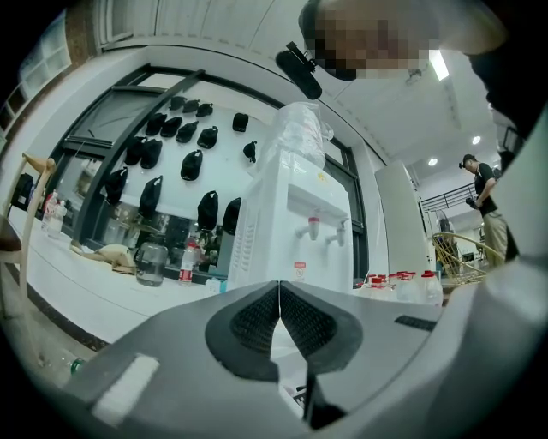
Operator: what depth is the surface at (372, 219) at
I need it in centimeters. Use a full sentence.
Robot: The camera sees the surface at (372, 219) at a depth of 144.4cm.
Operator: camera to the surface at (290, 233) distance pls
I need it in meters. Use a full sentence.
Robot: From the lens, the surface at (290, 233) is about 0.284m away.
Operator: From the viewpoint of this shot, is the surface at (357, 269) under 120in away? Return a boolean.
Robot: true
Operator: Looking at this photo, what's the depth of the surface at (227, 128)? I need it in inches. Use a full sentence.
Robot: The estimated depth of the surface at (227, 128) from the camera is 40.3in.
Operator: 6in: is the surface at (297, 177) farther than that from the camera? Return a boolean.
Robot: true
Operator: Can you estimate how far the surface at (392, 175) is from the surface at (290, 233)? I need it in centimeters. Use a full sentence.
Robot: The direct distance between the surface at (290, 233) and the surface at (392, 175) works out to 186.6cm.
